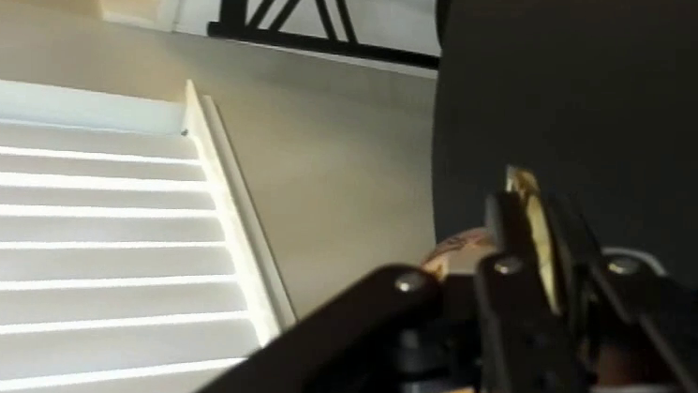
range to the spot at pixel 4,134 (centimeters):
119.2
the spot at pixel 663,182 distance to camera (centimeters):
58.9
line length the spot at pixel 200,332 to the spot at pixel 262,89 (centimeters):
74.3
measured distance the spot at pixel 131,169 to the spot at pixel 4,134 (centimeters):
20.7
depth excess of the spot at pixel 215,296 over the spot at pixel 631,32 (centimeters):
43.1
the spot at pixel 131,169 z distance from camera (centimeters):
121.3
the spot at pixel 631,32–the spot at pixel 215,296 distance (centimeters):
70.1
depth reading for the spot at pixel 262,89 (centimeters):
159.4
